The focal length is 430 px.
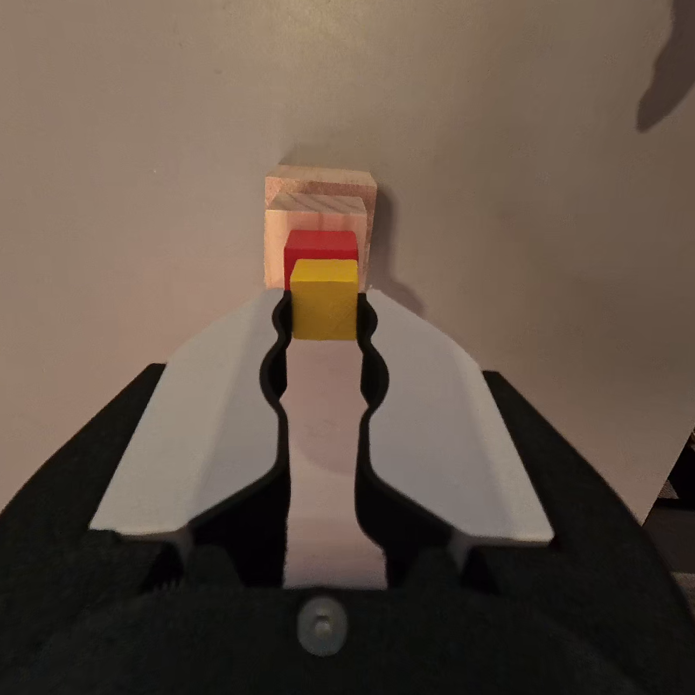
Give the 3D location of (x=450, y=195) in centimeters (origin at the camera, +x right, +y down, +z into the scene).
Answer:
(5.7, -8.7, 24.4)

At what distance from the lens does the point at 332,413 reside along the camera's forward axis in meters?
0.316

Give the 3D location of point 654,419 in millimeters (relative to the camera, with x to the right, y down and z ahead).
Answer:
(221, 50, 328)

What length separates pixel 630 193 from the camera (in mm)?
247

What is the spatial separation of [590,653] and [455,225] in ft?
0.756

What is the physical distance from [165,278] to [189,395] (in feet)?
0.661

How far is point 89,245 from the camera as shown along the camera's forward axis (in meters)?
0.249

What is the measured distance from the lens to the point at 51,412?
0.307 m

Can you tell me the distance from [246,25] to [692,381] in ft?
1.164

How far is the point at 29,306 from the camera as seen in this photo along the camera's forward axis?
0.872 ft

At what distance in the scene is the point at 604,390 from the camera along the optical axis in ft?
1.029

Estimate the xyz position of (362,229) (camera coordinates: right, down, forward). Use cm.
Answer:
(0.5, -4.5, 16.2)

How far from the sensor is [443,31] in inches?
8.09

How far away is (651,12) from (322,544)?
40.9cm

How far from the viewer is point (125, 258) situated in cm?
25.3

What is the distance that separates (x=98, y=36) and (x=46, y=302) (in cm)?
15.6

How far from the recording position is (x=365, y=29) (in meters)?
0.203

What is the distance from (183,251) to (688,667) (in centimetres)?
26.0
